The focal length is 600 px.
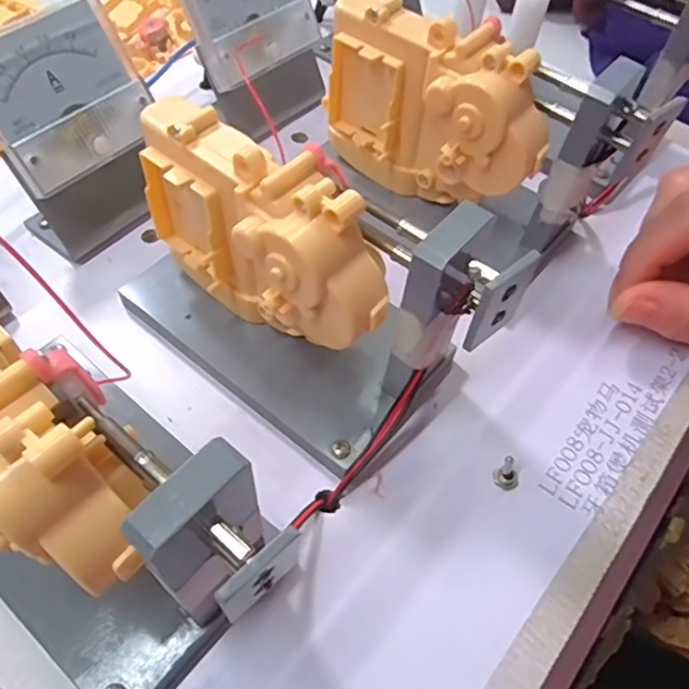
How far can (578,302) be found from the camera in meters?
0.265

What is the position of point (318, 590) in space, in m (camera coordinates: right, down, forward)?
(-0.008, 0.079, 0.187)

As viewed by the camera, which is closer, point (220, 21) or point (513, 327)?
point (513, 327)

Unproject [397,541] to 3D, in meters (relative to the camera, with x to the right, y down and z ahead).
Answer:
(0.017, 0.066, 0.197)

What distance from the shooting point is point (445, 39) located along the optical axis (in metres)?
0.226

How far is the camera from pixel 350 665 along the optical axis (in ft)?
0.573

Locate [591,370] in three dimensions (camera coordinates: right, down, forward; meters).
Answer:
(0.099, 0.011, 0.243)

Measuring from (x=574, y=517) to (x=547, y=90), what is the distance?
157 mm

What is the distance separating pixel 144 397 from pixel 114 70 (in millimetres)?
138

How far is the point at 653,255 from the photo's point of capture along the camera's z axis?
0.776 ft

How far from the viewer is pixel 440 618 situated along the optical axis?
0.185m

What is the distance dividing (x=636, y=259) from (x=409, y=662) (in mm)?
173

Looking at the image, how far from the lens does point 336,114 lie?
276 millimetres

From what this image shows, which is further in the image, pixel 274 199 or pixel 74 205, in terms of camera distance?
pixel 74 205

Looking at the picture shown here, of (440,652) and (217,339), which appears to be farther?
(217,339)

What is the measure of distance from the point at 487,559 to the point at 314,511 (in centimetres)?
6.0

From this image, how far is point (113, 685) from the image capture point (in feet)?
0.524

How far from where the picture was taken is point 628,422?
9.06 inches

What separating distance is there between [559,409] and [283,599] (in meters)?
0.125

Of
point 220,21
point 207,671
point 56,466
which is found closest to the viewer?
point 56,466

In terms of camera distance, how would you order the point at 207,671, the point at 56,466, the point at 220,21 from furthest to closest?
the point at 220,21, the point at 207,671, the point at 56,466

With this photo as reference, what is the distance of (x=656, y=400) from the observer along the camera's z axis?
236 millimetres
